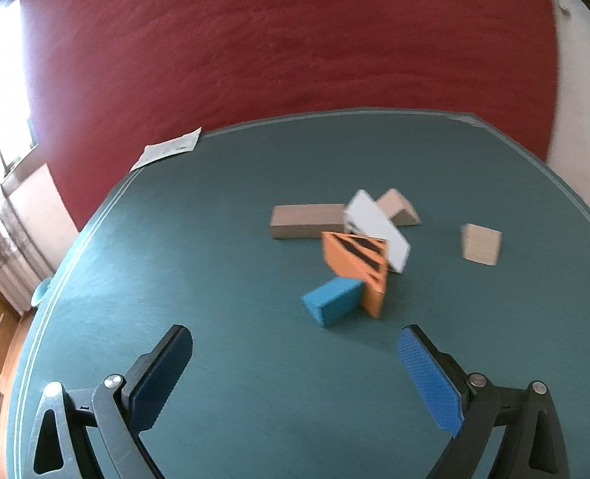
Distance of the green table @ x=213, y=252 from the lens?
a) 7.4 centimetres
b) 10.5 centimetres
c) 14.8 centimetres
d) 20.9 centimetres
d
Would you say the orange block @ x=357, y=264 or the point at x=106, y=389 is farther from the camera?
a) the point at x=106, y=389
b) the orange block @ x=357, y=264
b
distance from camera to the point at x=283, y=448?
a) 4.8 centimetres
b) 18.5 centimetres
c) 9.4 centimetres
c
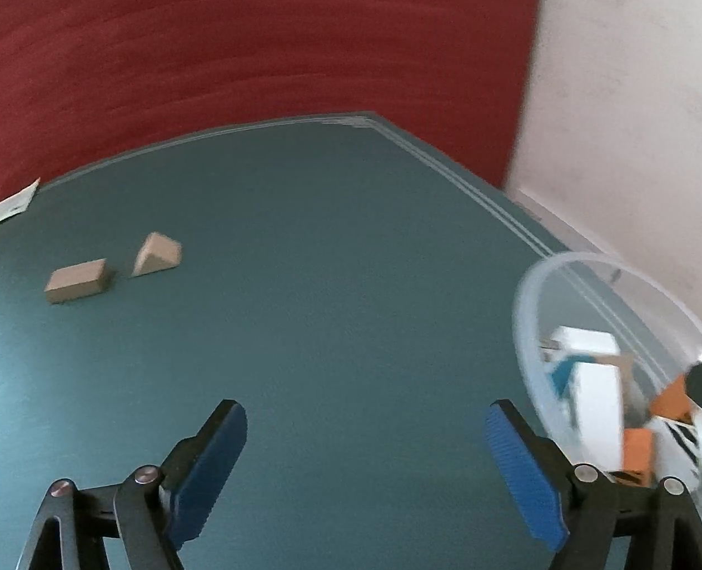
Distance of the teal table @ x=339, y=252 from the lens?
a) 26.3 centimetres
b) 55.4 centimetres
a
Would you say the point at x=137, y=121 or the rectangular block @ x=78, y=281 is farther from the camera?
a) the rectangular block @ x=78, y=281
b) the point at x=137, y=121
b
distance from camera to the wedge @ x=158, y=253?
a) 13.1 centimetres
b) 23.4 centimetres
b
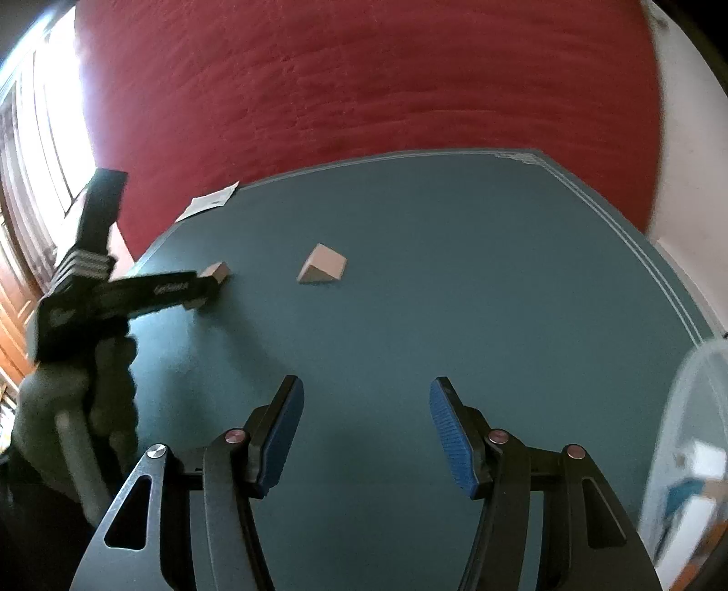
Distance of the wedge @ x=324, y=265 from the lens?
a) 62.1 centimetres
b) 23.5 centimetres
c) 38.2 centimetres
b
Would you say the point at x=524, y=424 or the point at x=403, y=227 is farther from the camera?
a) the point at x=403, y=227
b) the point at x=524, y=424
a
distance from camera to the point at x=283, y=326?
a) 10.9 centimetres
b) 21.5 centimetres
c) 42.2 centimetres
b
